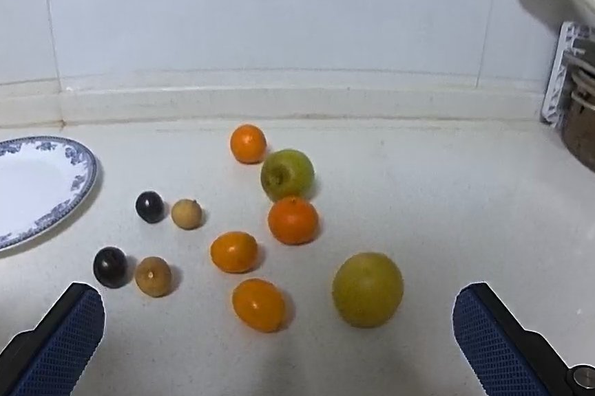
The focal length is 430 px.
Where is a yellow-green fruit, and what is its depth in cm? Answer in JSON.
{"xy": [370, 280], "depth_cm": 25.4}
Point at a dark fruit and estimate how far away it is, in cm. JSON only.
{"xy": [109, 265], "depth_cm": 28.7}
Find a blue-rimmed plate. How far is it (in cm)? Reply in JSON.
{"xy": [10, 190], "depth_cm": 38.6}
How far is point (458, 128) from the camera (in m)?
0.547
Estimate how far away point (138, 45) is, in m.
0.503
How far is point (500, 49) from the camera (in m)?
0.534
